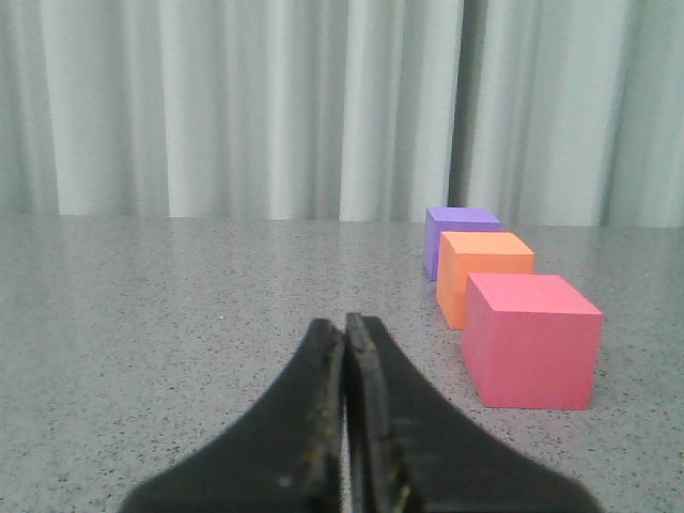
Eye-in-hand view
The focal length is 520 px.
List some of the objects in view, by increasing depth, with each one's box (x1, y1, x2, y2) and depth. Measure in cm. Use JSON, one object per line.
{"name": "pink block", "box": [462, 274, 603, 409], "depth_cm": 29.2}
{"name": "orange block", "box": [436, 232, 534, 329], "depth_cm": 38.5}
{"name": "purple block", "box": [423, 206, 501, 281], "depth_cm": 48.8}
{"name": "white curtain", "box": [0, 0, 684, 227], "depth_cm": 72.1}

